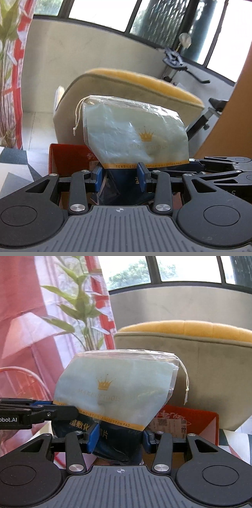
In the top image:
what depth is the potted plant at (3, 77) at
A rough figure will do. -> 37 cm
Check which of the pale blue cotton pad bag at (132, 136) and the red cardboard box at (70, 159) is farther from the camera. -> the red cardboard box
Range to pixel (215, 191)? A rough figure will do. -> 7 cm
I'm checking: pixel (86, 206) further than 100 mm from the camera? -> nope
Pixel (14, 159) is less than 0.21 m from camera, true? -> nope
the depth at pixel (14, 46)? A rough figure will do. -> 38 cm
